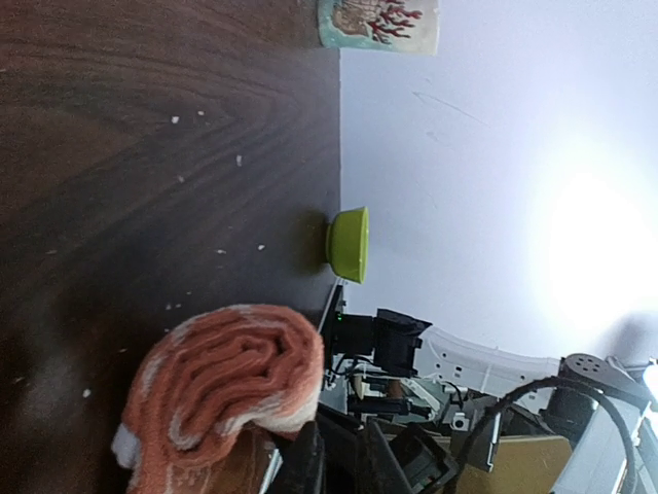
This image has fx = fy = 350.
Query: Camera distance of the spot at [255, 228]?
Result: 226 mm, roughly.
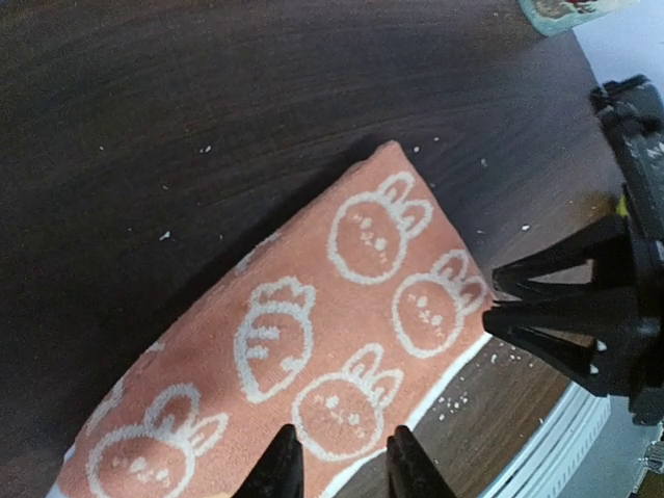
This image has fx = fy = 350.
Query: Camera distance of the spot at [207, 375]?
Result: 136 mm, roughly.
